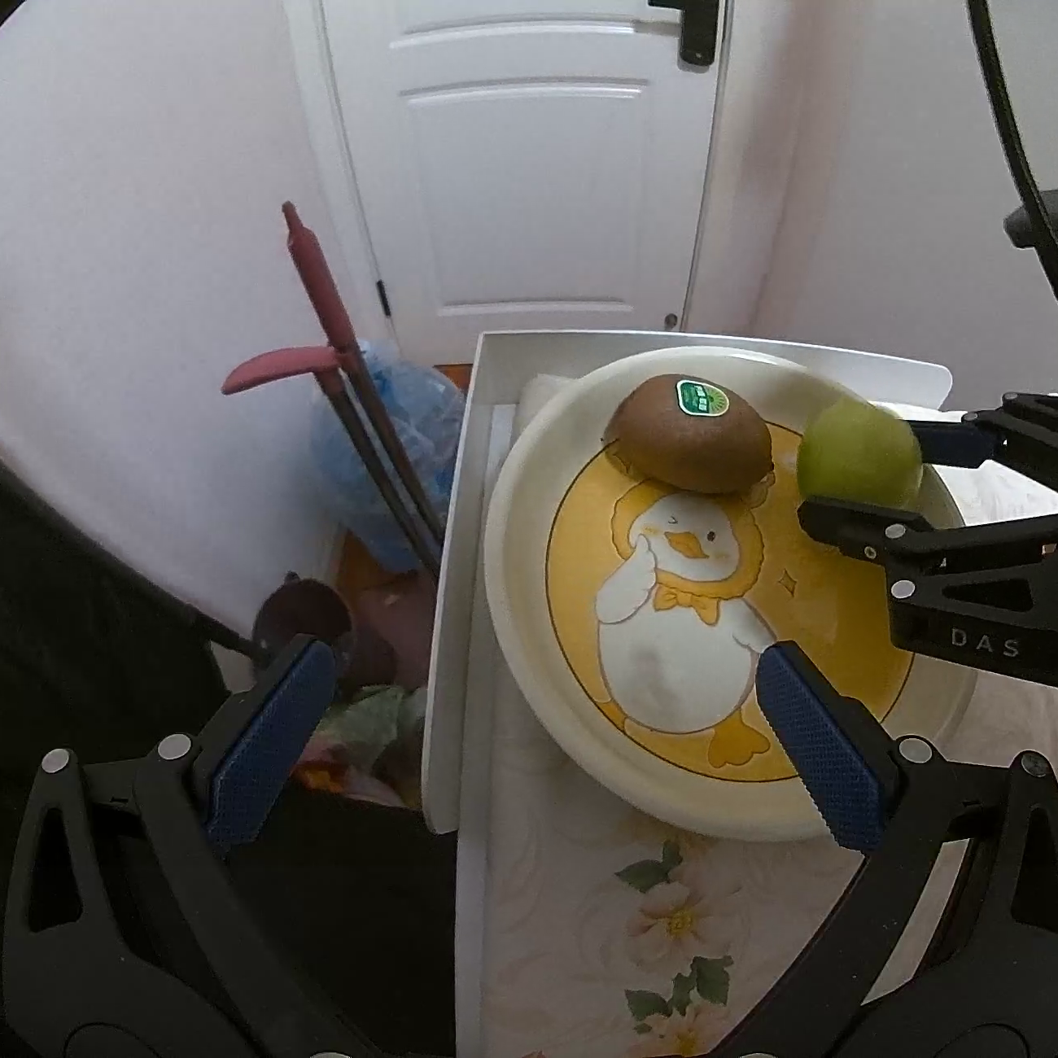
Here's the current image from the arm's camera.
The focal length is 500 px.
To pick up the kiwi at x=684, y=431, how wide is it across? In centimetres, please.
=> 4 cm
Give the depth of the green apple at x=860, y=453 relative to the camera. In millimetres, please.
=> 160 mm
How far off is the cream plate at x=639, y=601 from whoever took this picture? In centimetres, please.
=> 18 cm
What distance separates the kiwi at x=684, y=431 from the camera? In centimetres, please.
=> 18 cm
